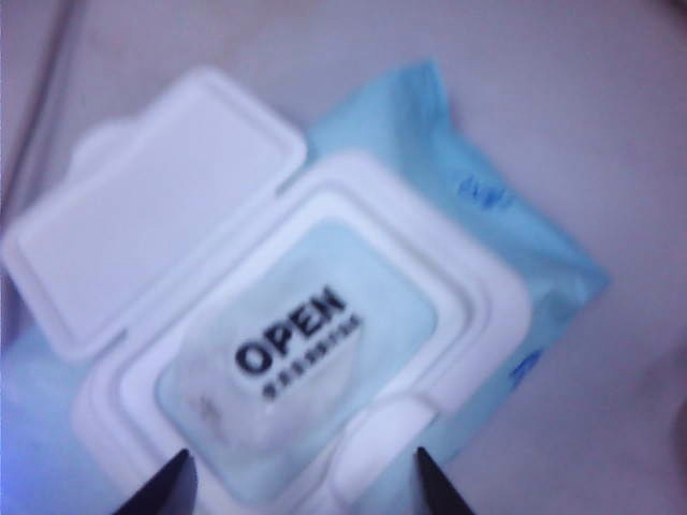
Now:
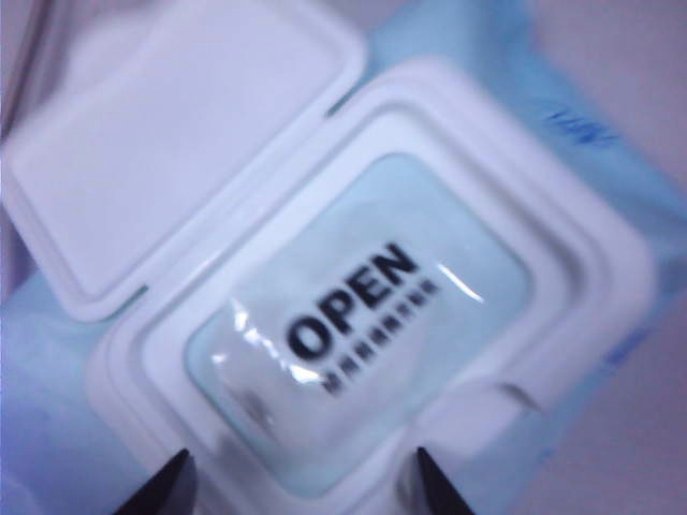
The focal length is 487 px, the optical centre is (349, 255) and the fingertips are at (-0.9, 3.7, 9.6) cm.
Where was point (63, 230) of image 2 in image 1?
[58, 287]
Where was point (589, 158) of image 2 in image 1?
[492, 217]
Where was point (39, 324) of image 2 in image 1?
[34, 367]
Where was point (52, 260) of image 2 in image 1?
[46, 310]
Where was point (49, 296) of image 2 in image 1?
[44, 342]
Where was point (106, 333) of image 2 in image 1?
[91, 370]
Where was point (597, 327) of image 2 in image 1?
[484, 350]
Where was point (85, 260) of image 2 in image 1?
[75, 311]
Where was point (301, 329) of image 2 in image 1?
[248, 351]
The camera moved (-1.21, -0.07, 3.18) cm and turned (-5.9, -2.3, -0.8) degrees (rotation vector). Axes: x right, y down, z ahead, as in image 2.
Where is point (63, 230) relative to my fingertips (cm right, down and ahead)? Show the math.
In image 1: (58, 287)
Lens distortion: small
Corrected for the turn = (58, 287) rotated by (5.9, 2.3, 0.8) degrees = (84, 233)
Disparity in x = 84 - 63 = 21 px
Pixels from centre = 84 - 349 = -265 px
Depth = (focal length · move right - pixels from centre · move ahead) / disparity = (487 · (-1.21) - (-265) · 3.18) / 21 = (-589.27 - (-842.7)) / 21 = 253.43 / 21 = 12.1 cm
Right of the camera = (x - centre x) · depth / focal length = (63 - 349) · 12.1 / 487 = -7.1 cm
Down from the camera = (y - centre y) · depth / focal length = (230 - 255) · 12.1 / 487 = -0.6 cm
From the fingertips = (right, down, depth) - fingertips = (-7.1, -0.6, 12.1) - (-0.9, 3.7, 9.6) = (-6.2, -4.3, 2.5) cm
If I closed now, would that point be between the fingertips? no
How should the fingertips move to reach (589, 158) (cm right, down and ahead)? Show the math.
In image 1: (492, 217)
Lens distortion: small
Corrected for the turn = (492, 217) rotated by (5.9, 2.3, 0.8) degrees = (516, 167)
Disparity in x = 516 - 589 = -73 px
Pixels from centre = 516 - 349 = 167 px
Depth = (focal length · move right - pixels from centre · move ahead) / disparity = (487 · (-1.21) - 167 · 3.18) / (-73) = (-589.27 - 531.06) / (-73) = -1120.33 / (-73) = 15.3 cm
Right of the camera = (x - centre x) · depth / focal length = (589 - 349) · 15.3 / 487 = 7.5 cm
Down from the camera = (y - centre y) · depth / focal length = (158 - 255) · 15.3 / 487 = -3.0 cm
From the fingertips = (right, down, depth) - fingertips = (7.5, -3.0, 15.3) - (-0.9, 3.7, 9.6) = (8.4, -6.7, 5.7) cm
If I closed now, would that point be between the fingertips? no
